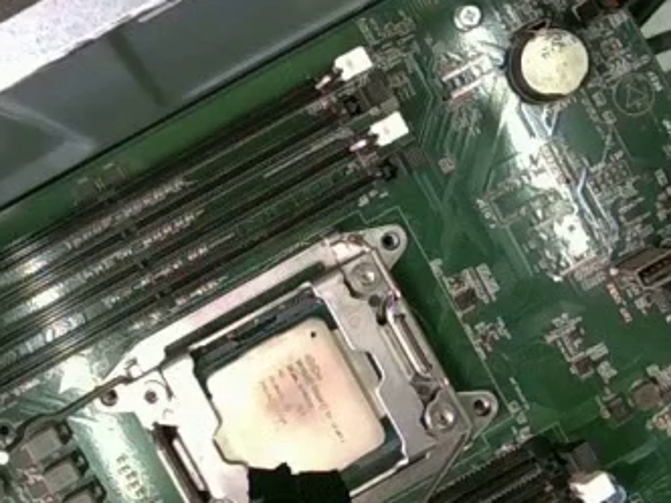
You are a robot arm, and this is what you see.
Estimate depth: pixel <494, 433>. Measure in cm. 24.7
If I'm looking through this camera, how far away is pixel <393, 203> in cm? 23.8
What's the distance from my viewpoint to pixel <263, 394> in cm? 22.9
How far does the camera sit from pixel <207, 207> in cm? 23.0
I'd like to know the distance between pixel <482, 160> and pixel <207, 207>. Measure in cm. 8.2
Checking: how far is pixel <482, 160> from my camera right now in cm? 24.1
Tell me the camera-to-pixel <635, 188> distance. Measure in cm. 24.7
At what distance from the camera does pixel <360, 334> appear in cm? 23.2
